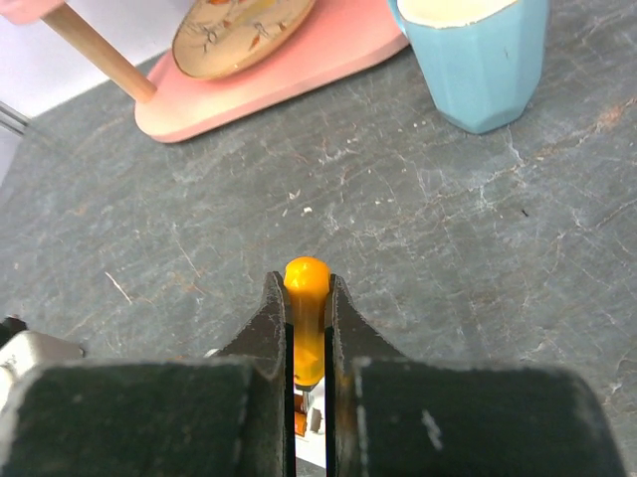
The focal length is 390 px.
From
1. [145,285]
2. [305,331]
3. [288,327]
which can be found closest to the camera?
[288,327]

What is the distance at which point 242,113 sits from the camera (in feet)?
1.368

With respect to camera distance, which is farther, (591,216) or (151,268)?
(151,268)

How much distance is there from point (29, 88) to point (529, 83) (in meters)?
0.827

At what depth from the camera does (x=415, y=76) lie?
354 millimetres

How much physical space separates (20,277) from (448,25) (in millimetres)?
582

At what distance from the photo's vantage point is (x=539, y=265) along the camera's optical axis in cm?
24.3

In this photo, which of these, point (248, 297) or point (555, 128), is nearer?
point (555, 128)

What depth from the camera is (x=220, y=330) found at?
332mm

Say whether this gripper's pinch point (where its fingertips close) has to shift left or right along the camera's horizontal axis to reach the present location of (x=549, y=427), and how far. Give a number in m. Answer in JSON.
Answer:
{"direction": "right", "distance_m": 0.021}

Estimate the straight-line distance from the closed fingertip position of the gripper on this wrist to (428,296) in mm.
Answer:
143

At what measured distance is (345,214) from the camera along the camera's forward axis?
324 mm

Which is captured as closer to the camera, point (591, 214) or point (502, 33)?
point (502, 33)

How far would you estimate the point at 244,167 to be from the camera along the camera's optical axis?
15.93 inches

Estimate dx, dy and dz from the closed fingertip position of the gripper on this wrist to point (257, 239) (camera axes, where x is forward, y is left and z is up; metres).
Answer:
(0.207, 0.052, 0.017)

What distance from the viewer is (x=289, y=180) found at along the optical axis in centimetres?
36.8

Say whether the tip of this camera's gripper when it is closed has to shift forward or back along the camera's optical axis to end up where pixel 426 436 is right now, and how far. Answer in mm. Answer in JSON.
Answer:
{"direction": "back", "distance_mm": 118}

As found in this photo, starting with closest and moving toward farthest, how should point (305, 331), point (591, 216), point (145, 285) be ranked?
point (305, 331), point (591, 216), point (145, 285)

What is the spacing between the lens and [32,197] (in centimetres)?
59.4

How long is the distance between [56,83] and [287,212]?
0.614 meters

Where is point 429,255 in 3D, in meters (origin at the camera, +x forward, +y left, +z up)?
(0.278, -0.081, -0.012)

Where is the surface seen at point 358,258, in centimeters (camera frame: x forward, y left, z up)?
(30.2, -3.3, -1.5)

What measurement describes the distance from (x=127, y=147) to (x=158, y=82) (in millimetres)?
98

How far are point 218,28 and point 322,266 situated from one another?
0.450 meters

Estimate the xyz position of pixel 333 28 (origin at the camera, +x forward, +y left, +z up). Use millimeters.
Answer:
(387, -17, 211)

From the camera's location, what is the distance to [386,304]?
277mm

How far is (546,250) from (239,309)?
0.235 m
